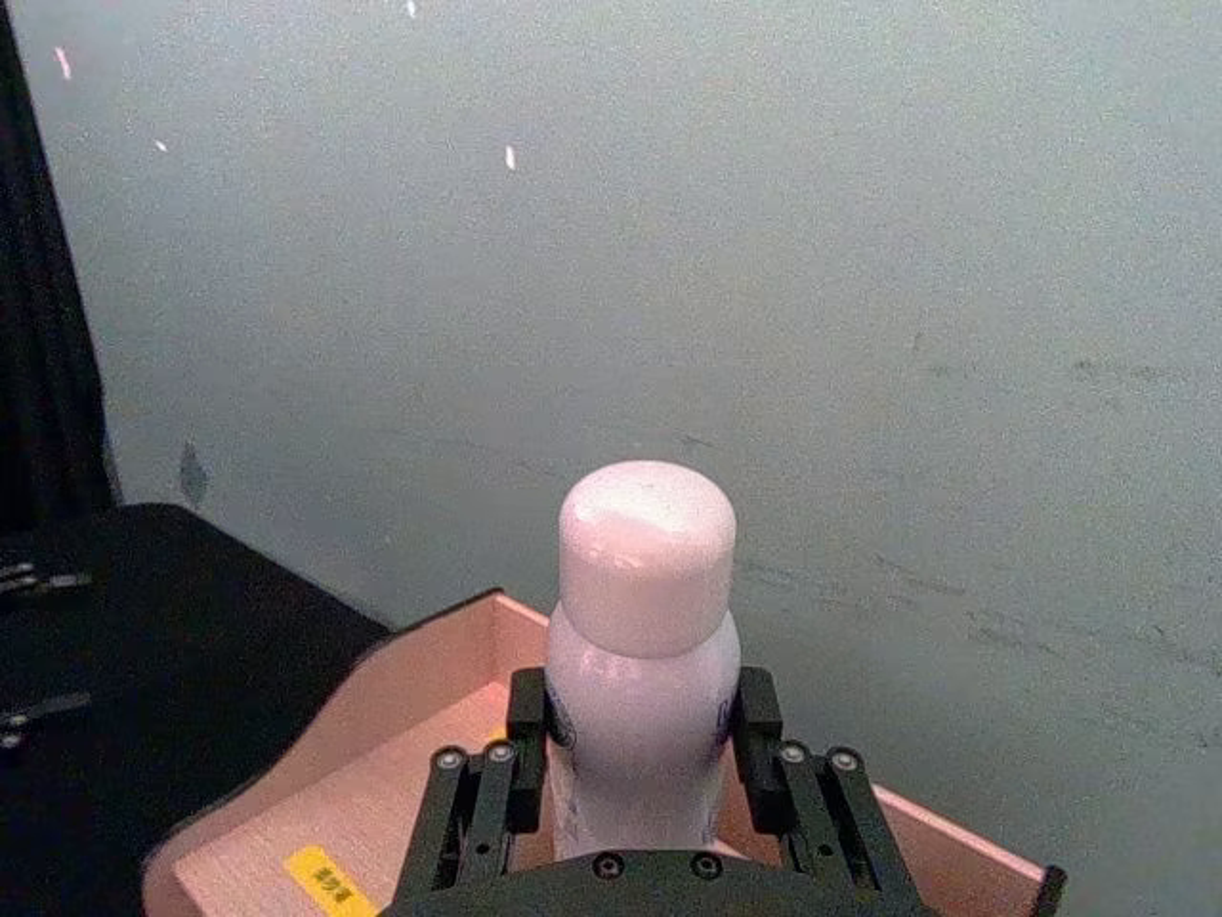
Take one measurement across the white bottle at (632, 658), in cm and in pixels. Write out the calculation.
Physical span ~ 3.7 cm
Opposite edges: (548, 661), (737, 655)
Span in the image = sqrt((737 - 548)**2 + (661 - 655)**2) = 189 px
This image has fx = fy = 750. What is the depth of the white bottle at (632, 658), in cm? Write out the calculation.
Depth = focal length * physical span / span in the image = 750 * 3.7 / 189 = 14.7 cm
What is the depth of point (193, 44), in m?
0.591
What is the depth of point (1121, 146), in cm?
25.5
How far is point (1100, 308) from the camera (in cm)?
27.1
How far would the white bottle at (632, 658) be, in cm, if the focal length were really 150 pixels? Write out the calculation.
Depth = focal length * physical span / span in the image = 150 * 3.7 / 189 = 2.9 cm
